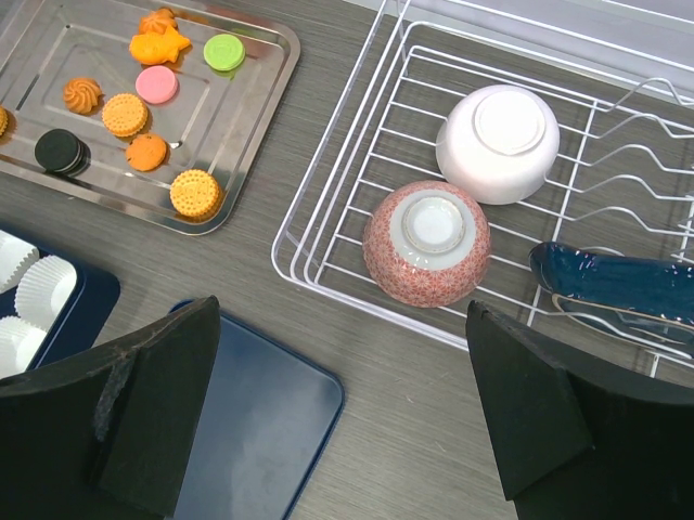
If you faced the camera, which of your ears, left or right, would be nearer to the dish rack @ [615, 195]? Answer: Left.
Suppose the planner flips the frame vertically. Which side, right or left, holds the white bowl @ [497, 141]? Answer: Right.
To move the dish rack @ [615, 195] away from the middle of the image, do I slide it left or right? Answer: Right.
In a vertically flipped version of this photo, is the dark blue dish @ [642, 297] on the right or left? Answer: Right.
